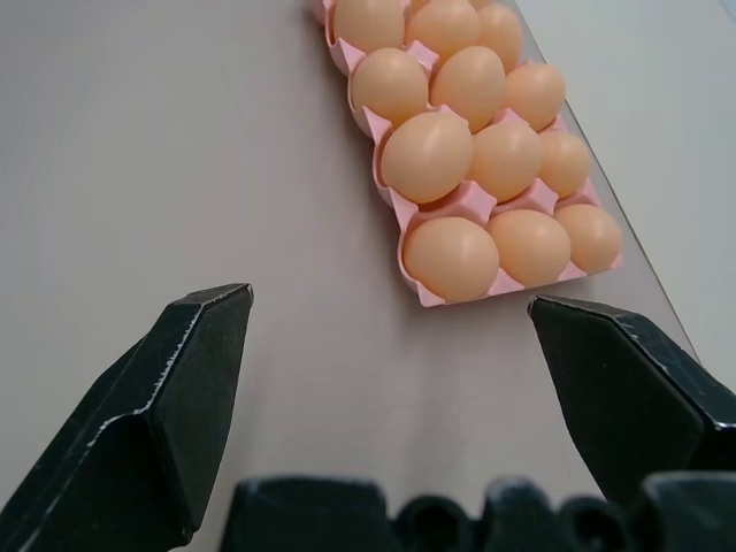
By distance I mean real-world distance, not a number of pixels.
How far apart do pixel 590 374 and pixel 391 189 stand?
14.4cm

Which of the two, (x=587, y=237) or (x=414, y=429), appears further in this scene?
(x=587, y=237)

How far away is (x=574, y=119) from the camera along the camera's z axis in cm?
34.5

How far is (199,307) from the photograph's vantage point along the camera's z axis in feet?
0.246

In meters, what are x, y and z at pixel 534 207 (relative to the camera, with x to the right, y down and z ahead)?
(0.090, -0.035, 0.238)

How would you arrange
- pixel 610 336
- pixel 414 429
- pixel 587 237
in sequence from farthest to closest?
pixel 587 237 → pixel 414 429 → pixel 610 336

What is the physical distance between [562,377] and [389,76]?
17.5 centimetres

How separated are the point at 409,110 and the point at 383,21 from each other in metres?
0.061

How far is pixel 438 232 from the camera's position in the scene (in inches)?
7.98

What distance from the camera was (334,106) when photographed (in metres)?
0.261

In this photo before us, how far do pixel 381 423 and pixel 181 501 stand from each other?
0.132 metres

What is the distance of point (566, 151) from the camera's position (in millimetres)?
247

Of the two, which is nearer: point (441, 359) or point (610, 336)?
point (610, 336)

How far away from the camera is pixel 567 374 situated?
88 millimetres

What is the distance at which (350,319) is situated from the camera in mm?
207

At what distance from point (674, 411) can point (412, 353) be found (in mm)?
151

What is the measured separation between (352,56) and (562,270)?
0.152 meters

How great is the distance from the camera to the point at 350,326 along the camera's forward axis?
205mm

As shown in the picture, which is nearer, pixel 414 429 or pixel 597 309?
pixel 597 309

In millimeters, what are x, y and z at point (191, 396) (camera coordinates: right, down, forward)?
(-26, 18, 68)

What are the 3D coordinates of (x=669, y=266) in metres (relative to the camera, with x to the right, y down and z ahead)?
(0.216, -0.006, 0.315)

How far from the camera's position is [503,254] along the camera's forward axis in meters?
0.217

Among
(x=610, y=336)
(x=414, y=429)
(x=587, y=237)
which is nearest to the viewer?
(x=610, y=336)
